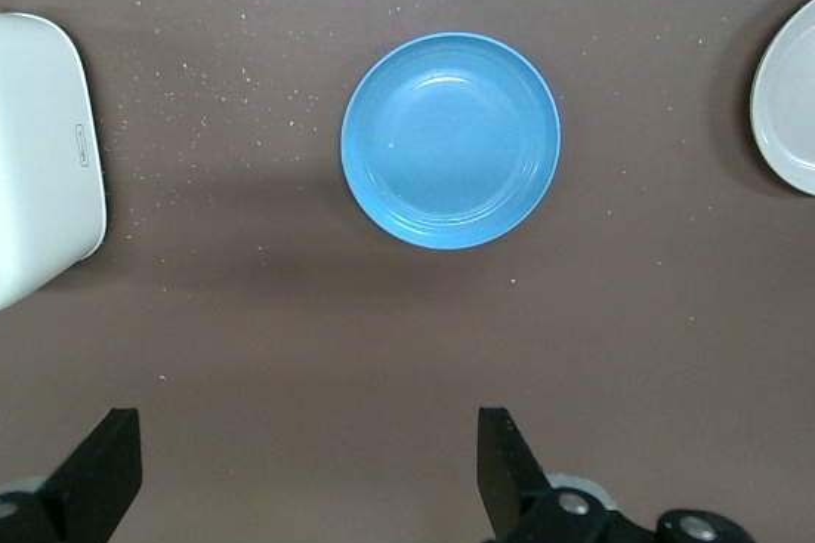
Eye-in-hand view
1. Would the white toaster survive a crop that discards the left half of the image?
no
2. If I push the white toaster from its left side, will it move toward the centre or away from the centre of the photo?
toward the centre
